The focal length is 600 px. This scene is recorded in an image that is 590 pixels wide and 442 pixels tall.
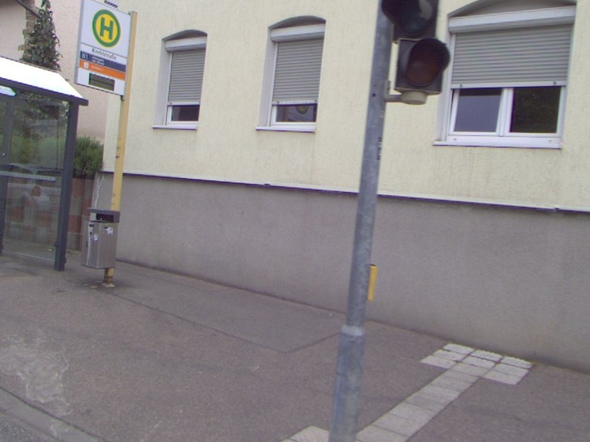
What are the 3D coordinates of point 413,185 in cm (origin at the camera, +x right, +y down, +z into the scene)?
(137, -41, 693)

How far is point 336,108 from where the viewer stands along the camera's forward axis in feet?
24.8

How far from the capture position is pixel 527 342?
6.13m

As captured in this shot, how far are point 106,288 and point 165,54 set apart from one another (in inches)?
158

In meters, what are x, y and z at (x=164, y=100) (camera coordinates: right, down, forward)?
(-2.12, -1.88, 9.57)

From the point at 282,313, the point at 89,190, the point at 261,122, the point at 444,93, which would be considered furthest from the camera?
the point at 89,190

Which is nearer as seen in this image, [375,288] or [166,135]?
[375,288]

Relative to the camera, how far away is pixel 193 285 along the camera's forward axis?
831 cm

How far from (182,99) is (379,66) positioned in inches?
258

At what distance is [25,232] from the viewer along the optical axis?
36.6ft

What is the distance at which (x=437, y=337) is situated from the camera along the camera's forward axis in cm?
666

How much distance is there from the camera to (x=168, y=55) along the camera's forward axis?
9.55 meters

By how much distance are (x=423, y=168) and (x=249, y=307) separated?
2633 millimetres

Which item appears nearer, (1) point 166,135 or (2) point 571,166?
(2) point 571,166

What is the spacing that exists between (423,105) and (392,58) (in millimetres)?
317

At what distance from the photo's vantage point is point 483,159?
21.2 ft

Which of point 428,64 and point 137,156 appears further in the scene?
point 137,156

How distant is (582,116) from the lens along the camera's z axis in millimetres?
5930

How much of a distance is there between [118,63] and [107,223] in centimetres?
197

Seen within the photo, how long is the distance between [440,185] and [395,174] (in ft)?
1.76

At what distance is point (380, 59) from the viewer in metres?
3.37

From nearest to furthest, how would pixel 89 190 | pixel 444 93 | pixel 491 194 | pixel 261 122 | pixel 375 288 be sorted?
pixel 444 93 < pixel 375 288 < pixel 491 194 < pixel 261 122 < pixel 89 190

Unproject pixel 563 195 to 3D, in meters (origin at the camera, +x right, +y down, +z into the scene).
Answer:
(2.69, -0.24, 6.02)
